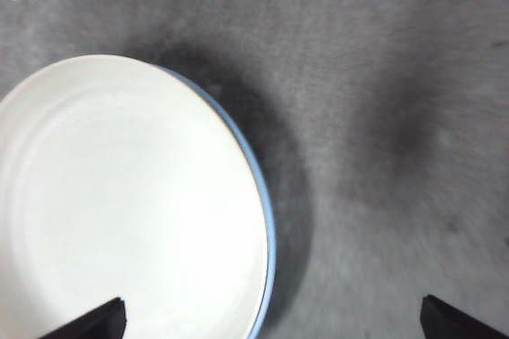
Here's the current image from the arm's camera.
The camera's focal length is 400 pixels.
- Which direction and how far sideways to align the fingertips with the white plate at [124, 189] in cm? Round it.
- left: 9 cm
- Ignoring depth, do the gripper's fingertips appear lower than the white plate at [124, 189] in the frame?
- yes
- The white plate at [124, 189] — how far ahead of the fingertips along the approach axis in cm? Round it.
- approx. 13 cm
